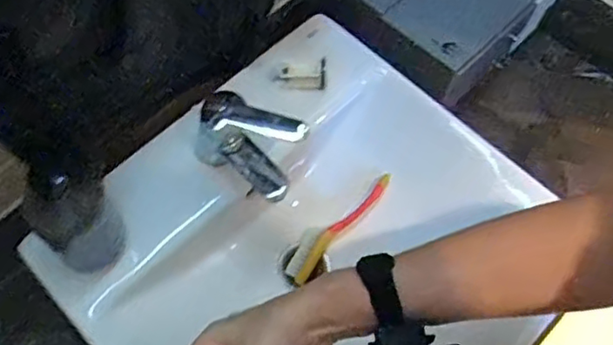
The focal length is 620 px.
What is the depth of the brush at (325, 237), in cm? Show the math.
Edges: (385, 174), (292, 286)
True size parallel to the image plane ≈ 17.0 cm
Size in pixels = √((385 - 292)² + (286 - 174)²) = 146 px
Distance from the camera = focal length × true size / size in pixels = 620 × 17.0 / 146 = 72.2 cm
